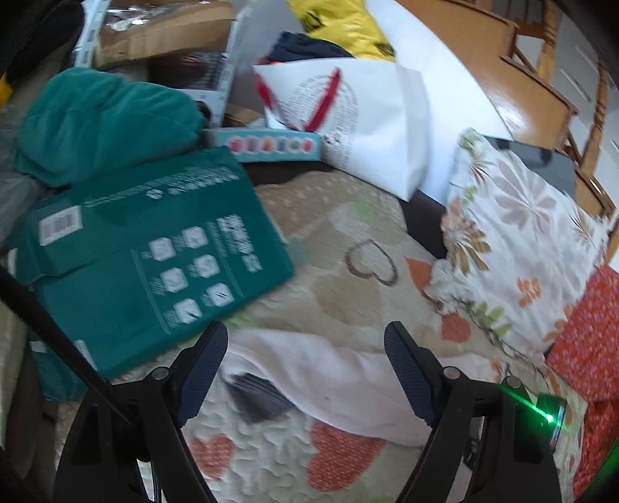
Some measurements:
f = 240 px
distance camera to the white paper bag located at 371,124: 43 centimetres
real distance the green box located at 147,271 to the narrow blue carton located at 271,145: 30 centimetres
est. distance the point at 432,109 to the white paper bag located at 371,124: 29 centimetres
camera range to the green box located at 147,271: 19 centimetres
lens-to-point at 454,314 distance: 39 centimetres
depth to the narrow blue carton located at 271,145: 38 centimetres
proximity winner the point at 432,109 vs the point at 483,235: the point at 483,235
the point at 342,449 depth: 18 centimetres
